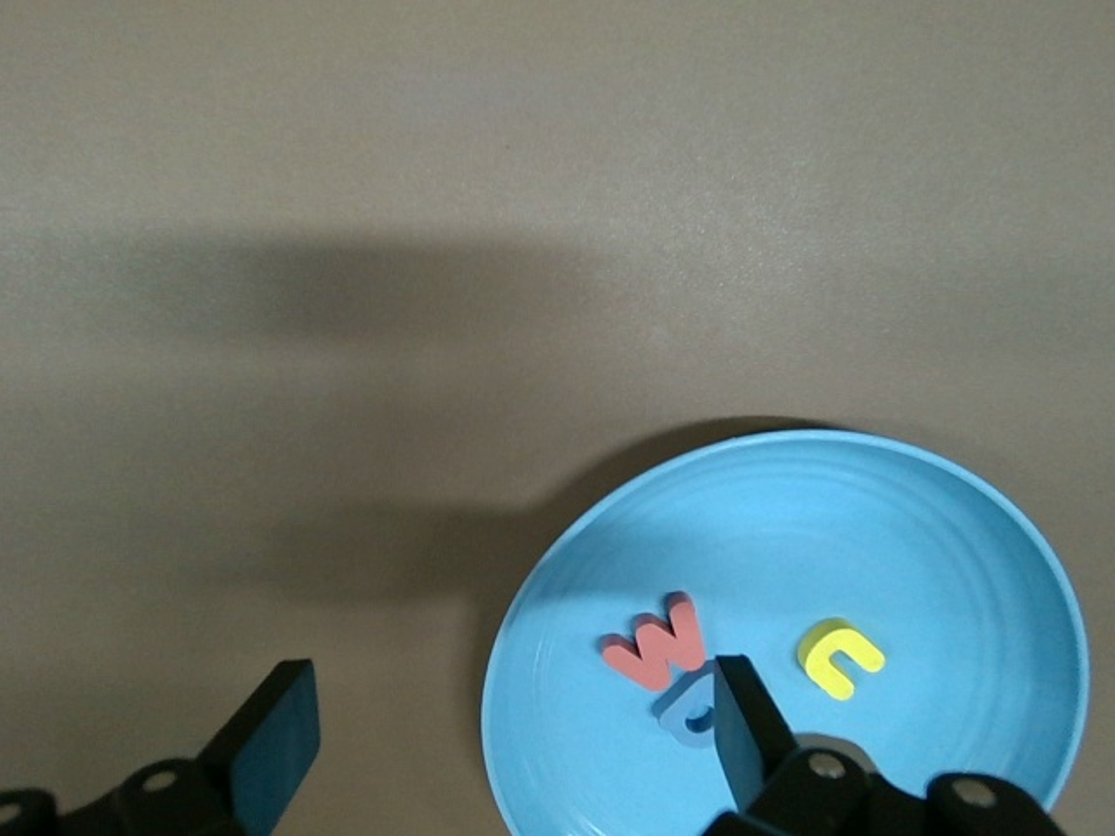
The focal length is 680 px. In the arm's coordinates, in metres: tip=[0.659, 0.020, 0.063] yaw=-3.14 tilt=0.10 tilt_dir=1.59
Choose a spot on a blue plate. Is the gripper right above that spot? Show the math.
Blue plate: pixel (976, 542)
Spot straight below the gripper: (524, 588)
Gap right in the picture ≈ 0.146 m
Gap up in the picture ≈ 0.008 m
Picture right, in the arm's axes = (cos(yaw), sin(yaw)) = (cos(-3.14), sin(-3.14)) = (-1.000, -0.002)
Picture up, in the arm's axes = (-sin(yaw), cos(yaw)) = (0.002, -1.000)
Move = gap right × picture right + gap up × picture up = 0.146 × (-1.000, -0.002) + 0.008 × (0.002, -1.000) = (-0.146, -0.008) m
New position = tip + move = (0.659, 0.020) + (-0.146, -0.008) = (0.513, 0.012) m
Distance to move = √((-0.146)² + (-0.008)²) = 0.146 m
Lined up (within 0.02 m)? 0.146 ≥ 0.02, so no
